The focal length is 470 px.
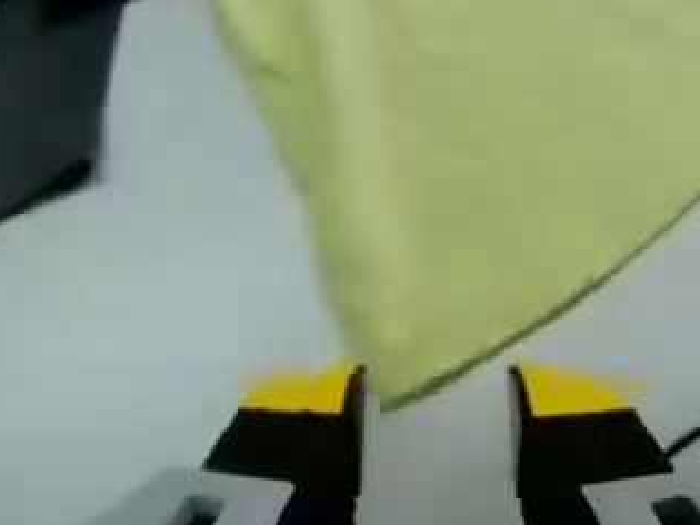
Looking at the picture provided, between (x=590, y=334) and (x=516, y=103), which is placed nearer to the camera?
(x=590, y=334)

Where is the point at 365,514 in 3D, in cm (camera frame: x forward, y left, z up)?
(12.9, -0.1, -7.7)

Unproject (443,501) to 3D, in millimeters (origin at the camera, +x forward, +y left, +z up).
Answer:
(131, -25, -75)

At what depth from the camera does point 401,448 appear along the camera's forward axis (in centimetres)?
13.7

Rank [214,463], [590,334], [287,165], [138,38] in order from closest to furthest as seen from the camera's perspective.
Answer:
[214,463] → [590,334] → [287,165] → [138,38]

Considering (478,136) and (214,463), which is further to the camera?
(478,136)

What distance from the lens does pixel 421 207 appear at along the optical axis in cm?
16.7

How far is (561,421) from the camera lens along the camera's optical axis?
88mm

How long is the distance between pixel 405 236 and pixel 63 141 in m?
0.151

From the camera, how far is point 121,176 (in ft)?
0.564

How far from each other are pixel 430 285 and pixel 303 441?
0.082 m

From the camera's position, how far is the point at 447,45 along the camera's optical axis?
19.9 centimetres

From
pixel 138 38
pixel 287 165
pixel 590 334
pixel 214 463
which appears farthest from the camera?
pixel 138 38

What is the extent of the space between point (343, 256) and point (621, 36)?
19.9 cm

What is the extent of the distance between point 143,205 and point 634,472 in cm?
17.2

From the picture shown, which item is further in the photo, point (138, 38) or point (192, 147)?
point (138, 38)

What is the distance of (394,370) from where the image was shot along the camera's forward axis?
0.146 m

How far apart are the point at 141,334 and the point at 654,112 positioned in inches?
9.53

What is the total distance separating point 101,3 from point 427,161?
205 millimetres

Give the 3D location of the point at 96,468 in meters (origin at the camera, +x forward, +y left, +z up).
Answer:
(0.131, 0.086, -0.072)

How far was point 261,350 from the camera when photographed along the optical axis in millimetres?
149

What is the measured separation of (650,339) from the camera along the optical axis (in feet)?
0.485

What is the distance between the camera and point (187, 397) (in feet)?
0.466
